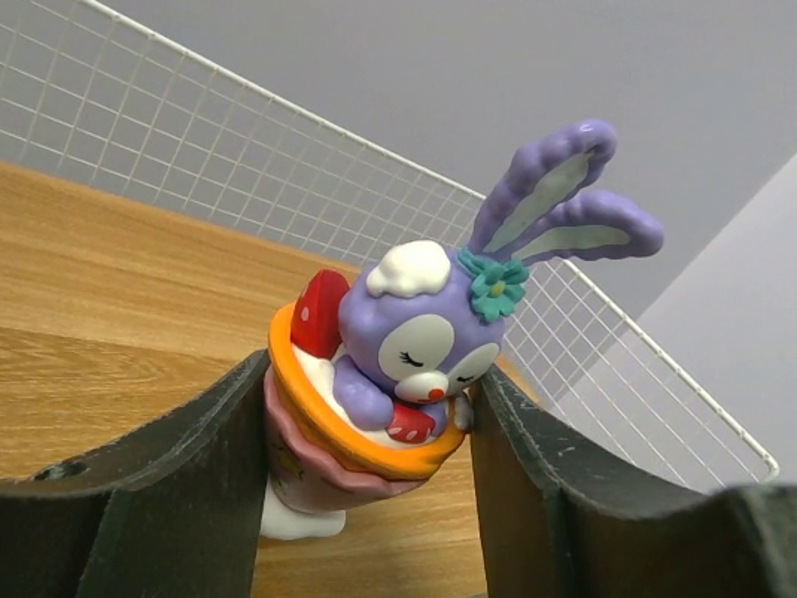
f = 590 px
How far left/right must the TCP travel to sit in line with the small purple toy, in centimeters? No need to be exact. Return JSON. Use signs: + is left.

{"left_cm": -1}

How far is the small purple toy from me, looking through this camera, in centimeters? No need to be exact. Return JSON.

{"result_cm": 11}

